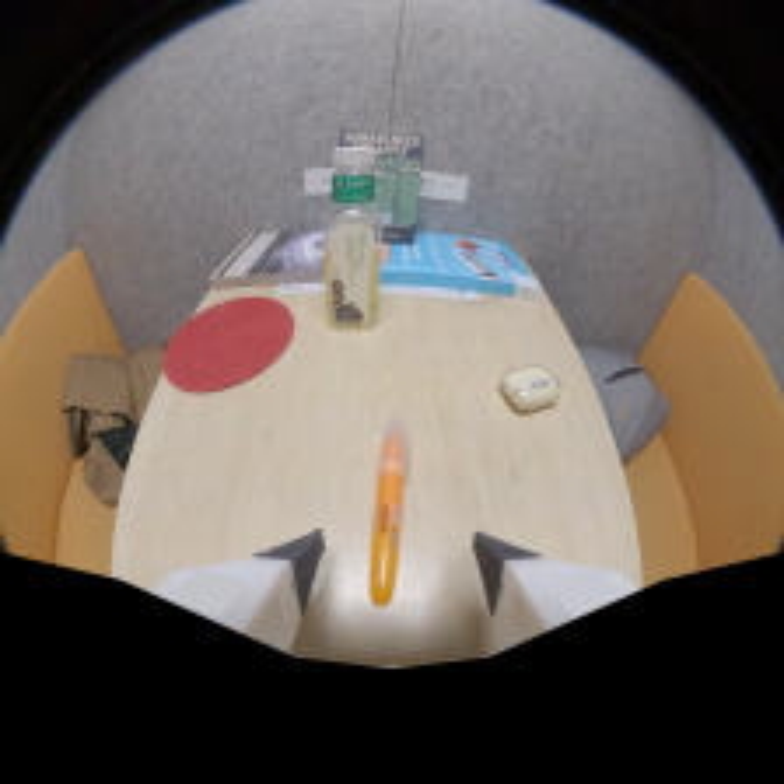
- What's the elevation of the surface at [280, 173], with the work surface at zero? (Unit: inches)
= 6
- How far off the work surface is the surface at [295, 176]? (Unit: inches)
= 5
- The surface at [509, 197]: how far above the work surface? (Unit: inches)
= 5
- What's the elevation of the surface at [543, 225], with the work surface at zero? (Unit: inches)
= 3
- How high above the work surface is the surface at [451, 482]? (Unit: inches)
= 0
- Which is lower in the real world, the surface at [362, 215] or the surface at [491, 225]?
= surface at [491, 225]
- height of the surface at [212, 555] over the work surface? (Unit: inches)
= 0
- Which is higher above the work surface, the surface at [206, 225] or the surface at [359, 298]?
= surface at [206, 225]
